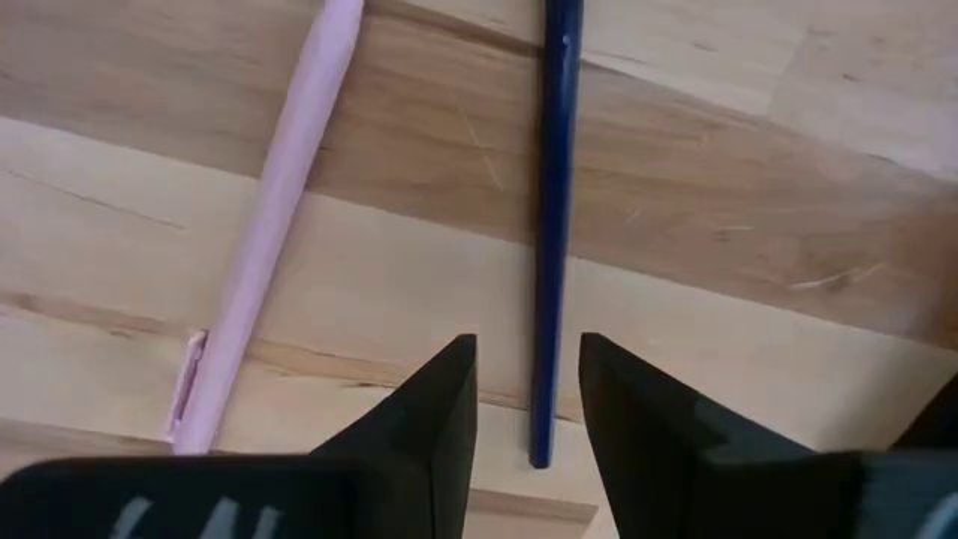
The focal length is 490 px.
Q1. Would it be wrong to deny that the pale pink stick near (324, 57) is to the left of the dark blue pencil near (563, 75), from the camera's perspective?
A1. Yes

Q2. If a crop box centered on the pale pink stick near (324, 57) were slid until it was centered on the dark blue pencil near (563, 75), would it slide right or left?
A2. Right

